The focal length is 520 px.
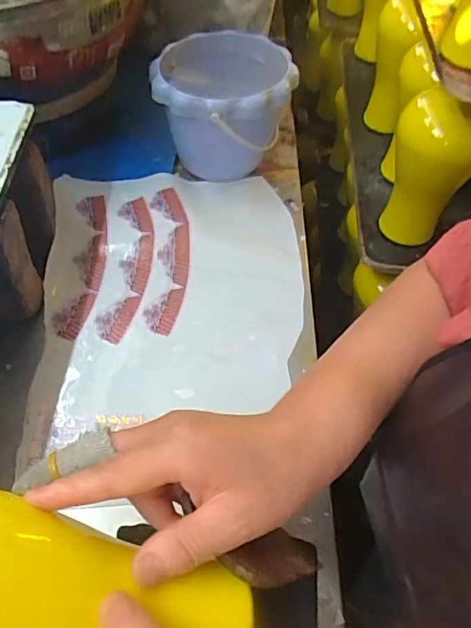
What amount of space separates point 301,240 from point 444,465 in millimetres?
369

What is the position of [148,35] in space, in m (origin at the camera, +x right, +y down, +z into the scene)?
(-0.140, -0.431, 0.857)

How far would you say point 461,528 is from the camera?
242mm

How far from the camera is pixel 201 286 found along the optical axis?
0.537 metres

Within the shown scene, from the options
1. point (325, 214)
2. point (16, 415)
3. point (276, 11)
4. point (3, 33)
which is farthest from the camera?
point (325, 214)

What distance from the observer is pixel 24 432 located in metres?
0.427

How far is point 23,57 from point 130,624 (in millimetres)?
517

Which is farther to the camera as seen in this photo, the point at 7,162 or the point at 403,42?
the point at 403,42

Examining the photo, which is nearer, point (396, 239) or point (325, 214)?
point (396, 239)

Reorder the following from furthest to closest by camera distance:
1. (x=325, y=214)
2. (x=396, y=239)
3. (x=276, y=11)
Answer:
(x=325, y=214)
(x=276, y=11)
(x=396, y=239)

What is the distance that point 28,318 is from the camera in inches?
19.49

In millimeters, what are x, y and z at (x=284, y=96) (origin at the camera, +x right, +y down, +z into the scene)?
(49, -226, 582)

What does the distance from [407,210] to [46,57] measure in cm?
43.4

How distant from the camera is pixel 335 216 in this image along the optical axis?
1136 millimetres

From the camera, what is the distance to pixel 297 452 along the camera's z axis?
272 millimetres

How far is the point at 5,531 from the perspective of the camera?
231 mm

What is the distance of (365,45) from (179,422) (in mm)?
919

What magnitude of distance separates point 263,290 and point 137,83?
0.407 meters

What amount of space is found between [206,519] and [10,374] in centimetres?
29.8

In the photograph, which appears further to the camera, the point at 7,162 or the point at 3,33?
the point at 3,33

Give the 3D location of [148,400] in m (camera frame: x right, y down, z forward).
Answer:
(-0.079, 0.078, 0.455)

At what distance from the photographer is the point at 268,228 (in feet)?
1.997

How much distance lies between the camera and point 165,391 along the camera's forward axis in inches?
18.11
